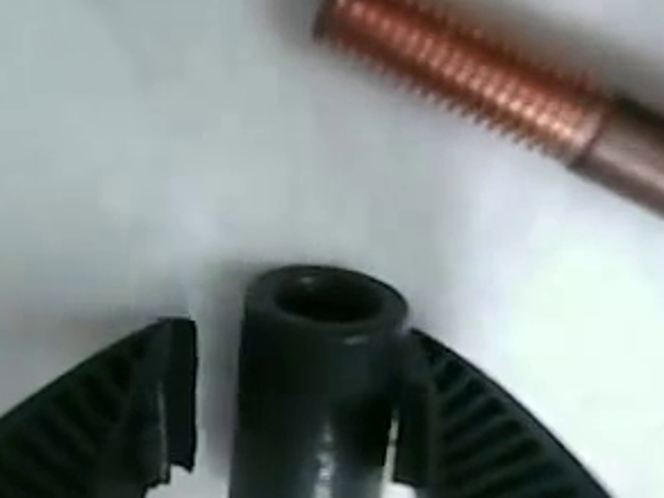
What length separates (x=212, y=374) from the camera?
4.96 inches

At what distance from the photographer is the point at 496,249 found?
12.0 centimetres

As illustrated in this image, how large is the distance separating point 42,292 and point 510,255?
0.055 meters

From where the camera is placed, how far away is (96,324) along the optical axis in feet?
0.403

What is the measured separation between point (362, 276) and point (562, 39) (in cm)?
3.5

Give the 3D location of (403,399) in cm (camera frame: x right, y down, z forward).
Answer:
(0.8, 1.7, 11.8)

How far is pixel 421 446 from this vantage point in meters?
0.110

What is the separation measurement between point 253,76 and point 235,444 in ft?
0.150

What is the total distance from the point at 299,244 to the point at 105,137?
0.025m

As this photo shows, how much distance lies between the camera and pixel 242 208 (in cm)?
11.7

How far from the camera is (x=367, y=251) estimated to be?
0.394 ft

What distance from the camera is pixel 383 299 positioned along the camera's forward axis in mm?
120

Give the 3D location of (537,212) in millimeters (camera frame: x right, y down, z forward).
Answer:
(23, -4, 118)

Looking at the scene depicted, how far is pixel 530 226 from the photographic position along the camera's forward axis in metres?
0.119

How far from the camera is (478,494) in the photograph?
10.1 cm

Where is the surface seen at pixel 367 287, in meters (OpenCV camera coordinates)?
(0.004, 0.005, 0.121)
